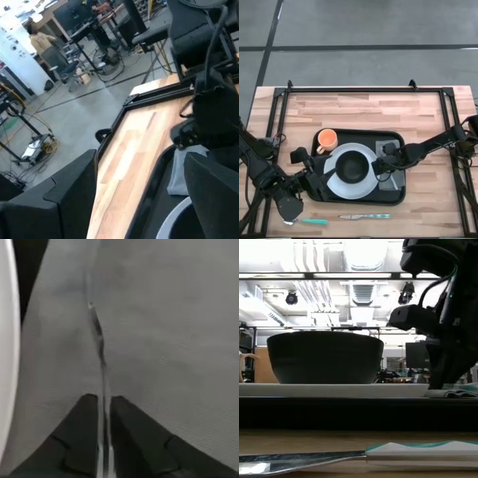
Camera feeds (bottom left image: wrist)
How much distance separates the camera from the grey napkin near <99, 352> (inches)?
The distance between the lens and the grey napkin near <99, 352> is 4.5 in.
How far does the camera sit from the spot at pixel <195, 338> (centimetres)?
In this image, the depth of the spot at pixel <195, 338> is roughly 11.0 cm.
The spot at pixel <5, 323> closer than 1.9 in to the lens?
no
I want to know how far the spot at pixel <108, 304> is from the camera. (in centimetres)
The estimated depth of the spot at pixel <108, 304> from the camera is 11.3 cm.
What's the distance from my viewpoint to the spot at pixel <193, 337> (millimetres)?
Relative to the camera, the spot at pixel <193, 337> sits at a depth of 110 mm.
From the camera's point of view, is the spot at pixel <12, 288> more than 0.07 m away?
yes
